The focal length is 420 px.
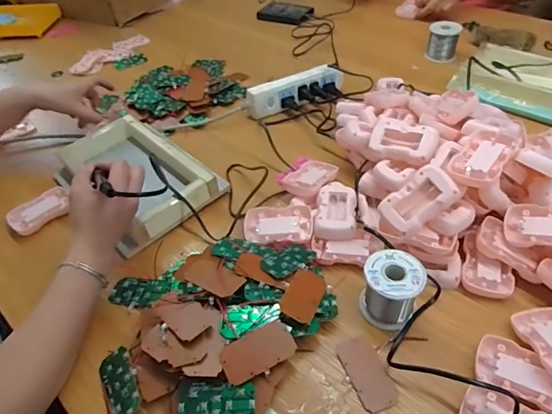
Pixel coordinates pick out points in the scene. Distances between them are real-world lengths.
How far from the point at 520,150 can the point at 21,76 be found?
1.107 m

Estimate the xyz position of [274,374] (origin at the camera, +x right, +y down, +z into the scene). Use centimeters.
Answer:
(-0.2, 16.6, 41.8)

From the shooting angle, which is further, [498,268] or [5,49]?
[5,49]

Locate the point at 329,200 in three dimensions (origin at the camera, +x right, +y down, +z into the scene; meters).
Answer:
(0.071, -0.009, 0.566)

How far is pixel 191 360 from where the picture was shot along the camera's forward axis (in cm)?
41.2

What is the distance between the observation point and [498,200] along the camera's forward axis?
50.2 centimetres

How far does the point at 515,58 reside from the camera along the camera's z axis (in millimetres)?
794

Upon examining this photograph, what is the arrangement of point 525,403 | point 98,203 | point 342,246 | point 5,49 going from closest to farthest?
1. point 525,403
2. point 98,203
3. point 342,246
4. point 5,49

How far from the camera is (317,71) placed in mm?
775

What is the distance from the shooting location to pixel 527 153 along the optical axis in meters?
0.486

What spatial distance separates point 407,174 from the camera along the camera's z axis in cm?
54.1

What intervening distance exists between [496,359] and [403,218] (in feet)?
0.562

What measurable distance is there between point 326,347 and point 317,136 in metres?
0.373

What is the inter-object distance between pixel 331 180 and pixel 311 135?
13.0 centimetres

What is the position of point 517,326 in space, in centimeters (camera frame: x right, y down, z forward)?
(25.3, 12.5, 44.2)

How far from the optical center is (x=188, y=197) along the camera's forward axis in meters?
0.577

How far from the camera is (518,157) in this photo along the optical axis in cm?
49.0

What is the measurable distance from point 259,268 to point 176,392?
0.501 feet

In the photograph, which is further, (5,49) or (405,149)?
(5,49)

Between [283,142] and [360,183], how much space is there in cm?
17.2

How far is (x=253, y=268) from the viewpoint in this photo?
48.1cm

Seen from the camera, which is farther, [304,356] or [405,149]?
[405,149]

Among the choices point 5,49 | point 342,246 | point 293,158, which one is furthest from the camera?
point 5,49
